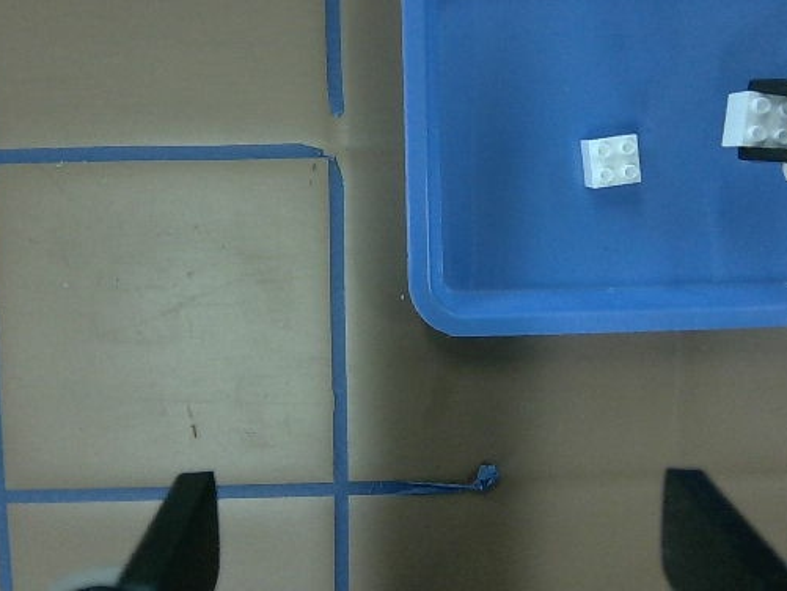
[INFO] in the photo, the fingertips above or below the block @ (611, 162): below
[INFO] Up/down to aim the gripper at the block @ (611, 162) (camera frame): up
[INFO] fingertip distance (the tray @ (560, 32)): 39.2 cm
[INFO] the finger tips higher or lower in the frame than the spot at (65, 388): lower
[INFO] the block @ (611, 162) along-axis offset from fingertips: 32.9 cm
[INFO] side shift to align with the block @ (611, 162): right 13.3 cm
